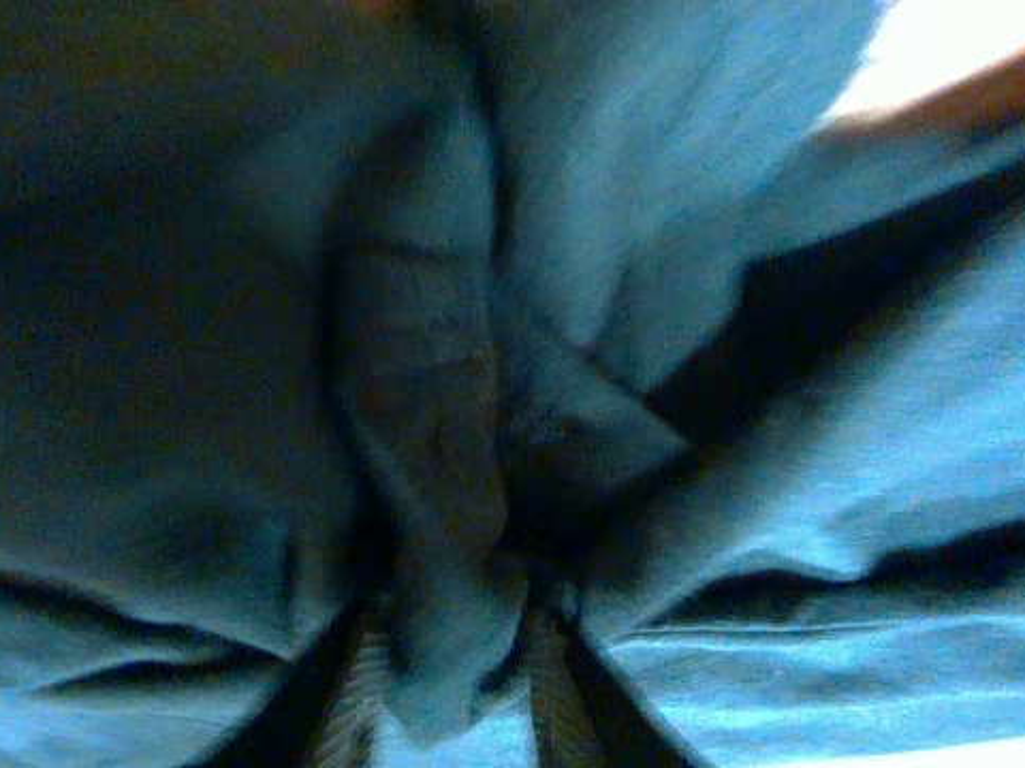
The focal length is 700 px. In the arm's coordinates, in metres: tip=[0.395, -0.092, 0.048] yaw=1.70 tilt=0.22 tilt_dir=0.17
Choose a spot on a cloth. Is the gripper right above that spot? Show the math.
Cloth: pixel (490, 316)
Going straight down, the gripper lands at: (455, 422)
Gap right in the image ≈ 0.006 m
Gap up in the image ≈ 0.019 m
Image right, in the arm's axes = (cos(yaw), sin(yaw)) = (cos(1.70), sin(1.70)) = (-0.129, 0.992)
Image up, in the arm's axes = (-sin(yaw), cos(yaw)) = (-0.992, -0.129)
Move = gap right * image right + gap up * image up = 0.006 * (-0.129, 0.992) + 0.019 * (-0.992, -0.129) = (-0.020, 0.004) m
Target = tip + move = (0.395, -0.092) + (-0.020, 0.004) = (0.375, -0.088) m
Length of the move = sqrt((-0.020)^2 + 0.004^2) = 0.02040 m
Lined up (within 0.02 m)? 0.02040 >= 0.02, so no
